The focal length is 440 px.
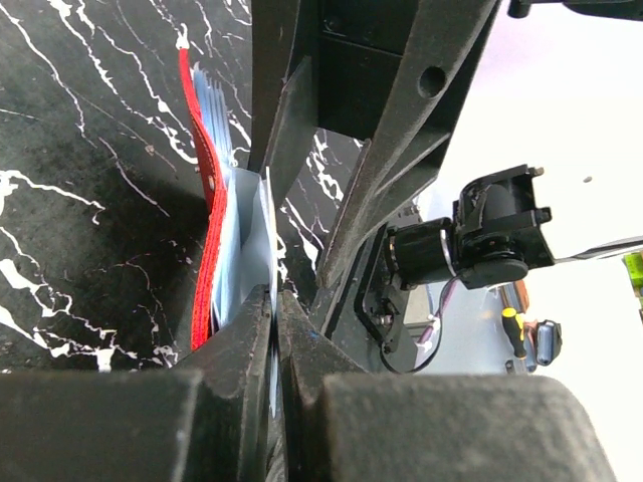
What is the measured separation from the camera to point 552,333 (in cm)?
82.7

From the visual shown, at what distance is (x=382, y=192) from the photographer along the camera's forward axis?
0.585 feet

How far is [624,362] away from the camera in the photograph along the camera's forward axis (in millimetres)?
2386

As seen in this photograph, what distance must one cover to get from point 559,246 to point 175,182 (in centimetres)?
29.9

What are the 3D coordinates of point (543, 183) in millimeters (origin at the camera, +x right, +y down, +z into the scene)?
(181, -48, 375)

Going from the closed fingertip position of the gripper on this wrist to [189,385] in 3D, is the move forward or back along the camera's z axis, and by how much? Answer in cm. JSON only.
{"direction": "back", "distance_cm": 11.6}

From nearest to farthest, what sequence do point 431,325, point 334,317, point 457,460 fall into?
1. point 457,460
2. point 334,317
3. point 431,325

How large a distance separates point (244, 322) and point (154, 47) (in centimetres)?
21.9

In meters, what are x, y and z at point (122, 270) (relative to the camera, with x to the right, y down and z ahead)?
(-0.098, 0.015, 0.205)

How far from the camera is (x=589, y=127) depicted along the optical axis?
1.987ft

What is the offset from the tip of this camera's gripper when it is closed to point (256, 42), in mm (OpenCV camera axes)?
(-6, -89, 4)

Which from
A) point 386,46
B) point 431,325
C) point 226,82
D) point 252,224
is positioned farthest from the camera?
point 431,325

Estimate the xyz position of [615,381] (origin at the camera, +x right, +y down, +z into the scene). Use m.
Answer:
(1.490, 0.715, 2.335)

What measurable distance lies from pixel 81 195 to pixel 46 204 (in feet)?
0.058

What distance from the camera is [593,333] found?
8.390 ft

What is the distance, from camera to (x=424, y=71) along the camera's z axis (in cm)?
14.2

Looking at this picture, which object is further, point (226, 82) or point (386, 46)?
point (226, 82)

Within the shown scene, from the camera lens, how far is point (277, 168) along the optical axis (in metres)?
0.170

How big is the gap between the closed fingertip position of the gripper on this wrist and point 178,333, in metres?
0.102

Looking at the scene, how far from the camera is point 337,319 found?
35.9cm

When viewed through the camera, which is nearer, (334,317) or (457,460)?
(457,460)

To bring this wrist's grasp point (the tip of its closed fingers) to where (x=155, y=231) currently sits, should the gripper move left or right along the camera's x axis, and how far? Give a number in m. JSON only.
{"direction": "left", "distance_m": 0.073}

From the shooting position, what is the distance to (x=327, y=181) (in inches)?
15.45

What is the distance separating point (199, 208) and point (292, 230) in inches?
3.60

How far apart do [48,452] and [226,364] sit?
53 mm

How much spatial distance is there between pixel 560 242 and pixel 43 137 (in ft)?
1.192

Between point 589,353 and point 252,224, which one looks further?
point 589,353
